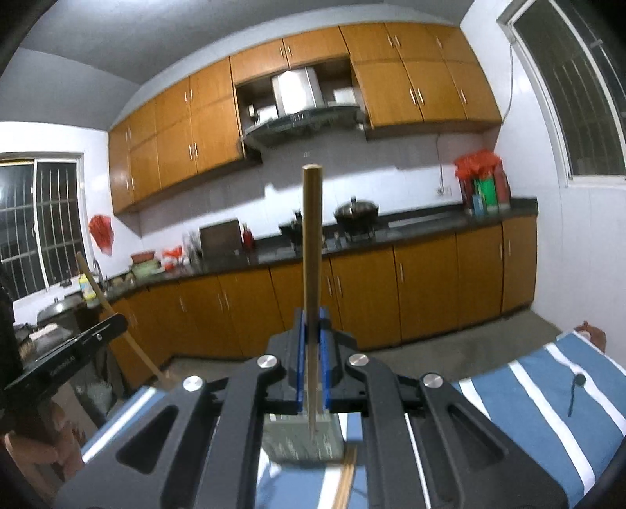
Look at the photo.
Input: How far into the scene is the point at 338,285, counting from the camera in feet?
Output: I'd say 4.7 ft.
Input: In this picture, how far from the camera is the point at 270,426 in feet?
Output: I'd estimate 0.8 ft.
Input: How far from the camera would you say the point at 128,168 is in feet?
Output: Close to 5.6 ft.
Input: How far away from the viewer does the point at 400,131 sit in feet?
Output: Around 5.2 ft.
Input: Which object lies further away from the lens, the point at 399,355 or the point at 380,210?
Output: The point at 380,210 is more distant.
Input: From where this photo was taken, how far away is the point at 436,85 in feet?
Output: About 4.1 ft.
